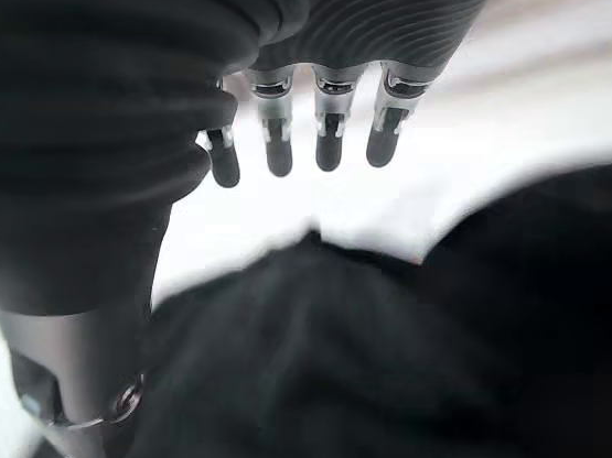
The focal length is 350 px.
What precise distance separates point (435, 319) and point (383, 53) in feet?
0.297

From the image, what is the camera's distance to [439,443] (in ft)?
0.345

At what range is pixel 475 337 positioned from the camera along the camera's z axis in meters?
0.118

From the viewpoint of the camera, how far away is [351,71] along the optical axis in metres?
0.112

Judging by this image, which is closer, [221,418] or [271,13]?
[271,13]

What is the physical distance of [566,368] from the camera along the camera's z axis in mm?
114

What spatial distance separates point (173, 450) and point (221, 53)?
11.5 cm

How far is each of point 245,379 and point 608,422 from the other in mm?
108

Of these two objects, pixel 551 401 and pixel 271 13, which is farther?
pixel 551 401

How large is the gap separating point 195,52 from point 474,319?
0.119 m

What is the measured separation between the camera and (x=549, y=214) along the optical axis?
16.0cm

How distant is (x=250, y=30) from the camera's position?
0.213 feet

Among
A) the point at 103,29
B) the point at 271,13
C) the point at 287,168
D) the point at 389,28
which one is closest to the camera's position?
the point at 103,29

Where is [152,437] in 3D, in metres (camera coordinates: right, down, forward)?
(-0.051, 0.069, 0.113)

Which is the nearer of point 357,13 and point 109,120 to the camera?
point 109,120

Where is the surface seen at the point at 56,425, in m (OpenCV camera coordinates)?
(-0.048, 0.038, 0.064)

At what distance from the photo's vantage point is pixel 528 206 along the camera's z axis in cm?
16.7

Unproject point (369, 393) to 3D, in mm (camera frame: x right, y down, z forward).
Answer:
(20, 52, 110)

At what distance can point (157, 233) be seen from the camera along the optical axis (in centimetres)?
6.7

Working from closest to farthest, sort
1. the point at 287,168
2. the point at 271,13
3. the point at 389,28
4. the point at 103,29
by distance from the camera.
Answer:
the point at 103,29
the point at 271,13
the point at 389,28
the point at 287,168

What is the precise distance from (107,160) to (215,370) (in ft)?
0.312

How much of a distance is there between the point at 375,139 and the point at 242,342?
104 mm

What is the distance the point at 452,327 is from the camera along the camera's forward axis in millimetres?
123
